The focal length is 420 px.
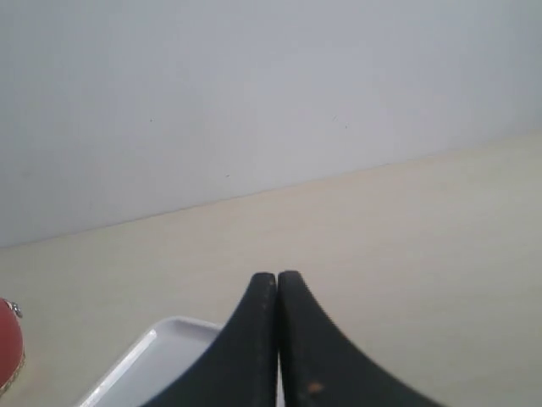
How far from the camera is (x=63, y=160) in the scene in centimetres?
67.2

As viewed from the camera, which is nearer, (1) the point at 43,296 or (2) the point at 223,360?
(2) the point at 223,360

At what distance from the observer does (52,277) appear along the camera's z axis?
24.41 inches

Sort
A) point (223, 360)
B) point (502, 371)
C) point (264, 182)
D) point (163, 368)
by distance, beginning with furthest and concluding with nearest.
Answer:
point (264, 182) > point (163, 368) > point (502, 371) > point (223, 360)

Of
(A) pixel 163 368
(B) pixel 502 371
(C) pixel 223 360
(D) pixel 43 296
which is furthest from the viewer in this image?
(D) pixel 43 296

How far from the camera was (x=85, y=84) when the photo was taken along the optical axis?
24.27 inches

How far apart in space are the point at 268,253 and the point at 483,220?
0.847 feet

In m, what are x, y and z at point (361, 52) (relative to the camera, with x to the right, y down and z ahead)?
(0.131, -0.193, 0.601)

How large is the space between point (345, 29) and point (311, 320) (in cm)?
56.5

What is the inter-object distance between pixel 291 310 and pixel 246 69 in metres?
0.56

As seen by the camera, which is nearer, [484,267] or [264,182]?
[484,267]

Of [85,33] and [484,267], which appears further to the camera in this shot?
[85,33]

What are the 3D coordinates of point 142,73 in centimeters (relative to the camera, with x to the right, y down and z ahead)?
(-18.4, -16.6, 61.0)

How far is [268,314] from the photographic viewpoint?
0.09 meters

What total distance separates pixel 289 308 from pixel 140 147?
0.61 metres

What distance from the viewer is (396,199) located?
1.897ft

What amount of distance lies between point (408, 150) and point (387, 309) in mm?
344

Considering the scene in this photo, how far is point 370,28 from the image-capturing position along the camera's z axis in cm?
58.6

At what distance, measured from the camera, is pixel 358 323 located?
39.1 cm

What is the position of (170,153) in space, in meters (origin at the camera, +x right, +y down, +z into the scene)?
(-0.158, -0.055, 0.668)

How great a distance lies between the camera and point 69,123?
643mm

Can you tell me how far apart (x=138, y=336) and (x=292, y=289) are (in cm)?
40.3

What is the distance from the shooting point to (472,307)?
1.235 ft
